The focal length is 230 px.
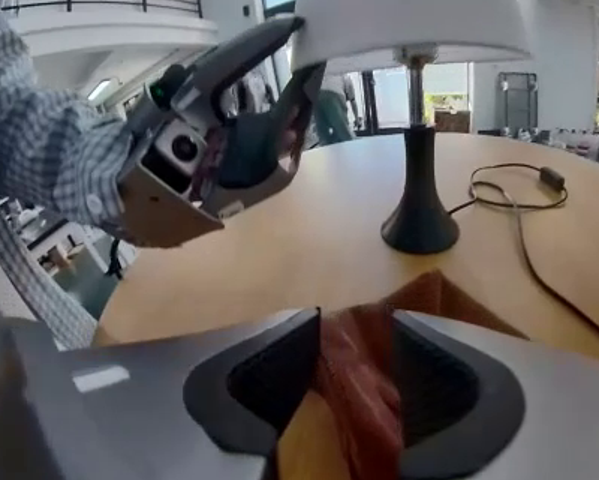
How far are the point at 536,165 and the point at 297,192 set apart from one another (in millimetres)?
483

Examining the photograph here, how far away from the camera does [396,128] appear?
3.198 m

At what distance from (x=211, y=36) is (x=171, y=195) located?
496.8cm

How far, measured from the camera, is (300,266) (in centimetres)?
25.1

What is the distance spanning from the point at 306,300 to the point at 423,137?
188mm

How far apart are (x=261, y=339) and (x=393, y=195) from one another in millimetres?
302

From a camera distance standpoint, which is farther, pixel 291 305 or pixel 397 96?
pixel 397 96

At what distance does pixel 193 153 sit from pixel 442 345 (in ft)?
0.523

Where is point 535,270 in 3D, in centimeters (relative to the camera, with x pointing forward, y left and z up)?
(13.5, -20.7, -3.9)

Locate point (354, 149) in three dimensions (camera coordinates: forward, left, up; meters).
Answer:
(0.601, -0.151, 0.262)

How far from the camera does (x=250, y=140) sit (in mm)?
143

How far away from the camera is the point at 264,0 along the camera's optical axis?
270.4cm

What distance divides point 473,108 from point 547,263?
3644 millimetres

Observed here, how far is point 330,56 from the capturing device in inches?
4.26

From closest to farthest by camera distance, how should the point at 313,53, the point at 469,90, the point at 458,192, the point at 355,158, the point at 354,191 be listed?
the point at 313,53, the point at 458,192, the point at 354,191, the point at 355,158, the point at 469,90

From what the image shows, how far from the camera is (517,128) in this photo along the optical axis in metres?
2.015

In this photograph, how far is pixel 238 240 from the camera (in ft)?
1.093

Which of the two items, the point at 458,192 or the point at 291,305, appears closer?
the point at 291,305

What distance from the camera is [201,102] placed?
13.1 centimetres

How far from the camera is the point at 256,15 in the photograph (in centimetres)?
274.4

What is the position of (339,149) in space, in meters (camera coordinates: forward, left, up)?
(0.635, -0.113, 0.273)

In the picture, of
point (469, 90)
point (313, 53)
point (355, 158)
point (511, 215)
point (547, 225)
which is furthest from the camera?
point (469, 90)

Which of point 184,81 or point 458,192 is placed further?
point 458,192
